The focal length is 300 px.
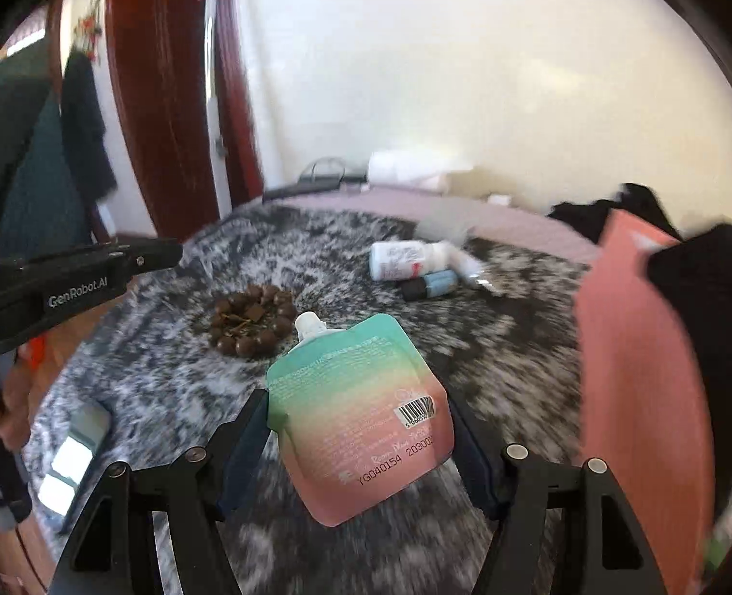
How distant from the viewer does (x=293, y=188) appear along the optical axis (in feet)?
1.867

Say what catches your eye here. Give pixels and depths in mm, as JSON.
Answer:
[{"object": "pouch", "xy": [358, 415], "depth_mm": 97}]

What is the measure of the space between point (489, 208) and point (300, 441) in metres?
0.480

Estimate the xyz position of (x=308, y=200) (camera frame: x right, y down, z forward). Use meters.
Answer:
(-0.101, -0.173, 0.505)

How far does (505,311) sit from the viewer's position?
271 mm

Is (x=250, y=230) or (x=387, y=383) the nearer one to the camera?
(x=387, y=383)

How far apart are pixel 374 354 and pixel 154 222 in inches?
64.21

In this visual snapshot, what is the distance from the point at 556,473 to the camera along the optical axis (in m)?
0.061

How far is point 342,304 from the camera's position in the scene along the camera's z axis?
0.282 m

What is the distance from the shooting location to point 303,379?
10.8 centimetres

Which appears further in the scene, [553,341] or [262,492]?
[553,341]

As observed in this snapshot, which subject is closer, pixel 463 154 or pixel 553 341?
pixel 553 341

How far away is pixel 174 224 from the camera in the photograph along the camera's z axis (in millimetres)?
1324

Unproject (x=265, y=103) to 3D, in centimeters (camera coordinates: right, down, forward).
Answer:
(-24.3, -49.1, 59.6)

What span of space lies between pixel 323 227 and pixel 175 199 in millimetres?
1340

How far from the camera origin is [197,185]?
133.1 centimetres

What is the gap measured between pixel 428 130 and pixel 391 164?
4.51 inches

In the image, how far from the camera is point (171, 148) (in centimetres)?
112.3
